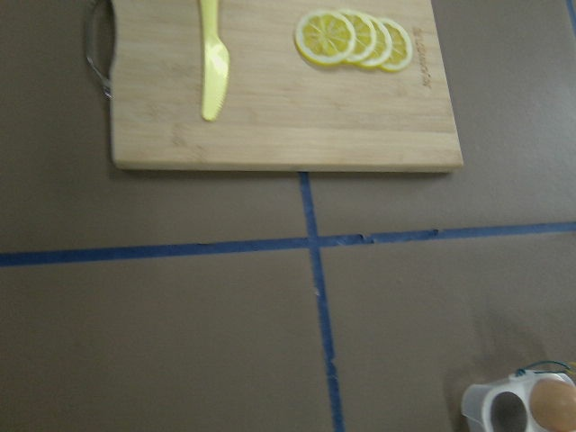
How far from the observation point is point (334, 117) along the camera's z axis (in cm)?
40.1

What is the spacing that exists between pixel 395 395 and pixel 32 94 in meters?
0.409

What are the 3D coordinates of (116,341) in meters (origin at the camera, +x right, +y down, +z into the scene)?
(-0.135, 0.097, 0.328)

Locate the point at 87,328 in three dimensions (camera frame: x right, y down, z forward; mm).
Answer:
(-156, 85, 325)

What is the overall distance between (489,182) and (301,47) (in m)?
0.247

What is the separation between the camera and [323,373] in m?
0.363

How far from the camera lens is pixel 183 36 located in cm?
38.2

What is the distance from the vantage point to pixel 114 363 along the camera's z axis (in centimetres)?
32.4

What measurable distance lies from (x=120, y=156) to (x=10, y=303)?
0.458 feet

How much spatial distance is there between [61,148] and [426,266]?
0.348 metres

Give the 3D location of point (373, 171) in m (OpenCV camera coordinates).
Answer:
(0.084, -0.046, 0.412)

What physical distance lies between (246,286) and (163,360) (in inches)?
3.47

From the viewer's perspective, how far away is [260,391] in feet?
1.138

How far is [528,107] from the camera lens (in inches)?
19.56

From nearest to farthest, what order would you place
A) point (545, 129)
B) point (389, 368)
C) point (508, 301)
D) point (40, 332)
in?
1. point (40, 332)
2. point (389, 368)
3. point (508, 301)
4. point (545, 129)

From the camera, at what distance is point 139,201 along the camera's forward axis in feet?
1.168

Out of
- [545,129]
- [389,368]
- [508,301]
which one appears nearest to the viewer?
[389,368]

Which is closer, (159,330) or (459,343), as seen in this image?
(159,330)

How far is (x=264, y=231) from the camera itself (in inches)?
14.88

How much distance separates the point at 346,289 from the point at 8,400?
27.9 cm

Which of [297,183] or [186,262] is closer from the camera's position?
[186,262]

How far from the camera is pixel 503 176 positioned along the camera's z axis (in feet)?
1.519

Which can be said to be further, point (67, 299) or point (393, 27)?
point (393, 27)
